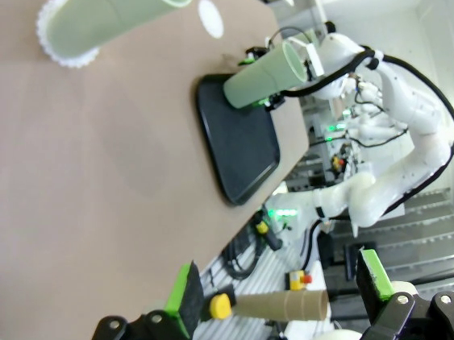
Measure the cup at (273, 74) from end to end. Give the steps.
Real size ~ 17.4 cm
Edge pixels: (231, 103), (299, 58)
Apparent size = sqrt((299 - 231)**2 + (103 - 58)**2) = 82 px
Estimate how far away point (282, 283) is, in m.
1.067
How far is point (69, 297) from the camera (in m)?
0.230
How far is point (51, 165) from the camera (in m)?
0.247
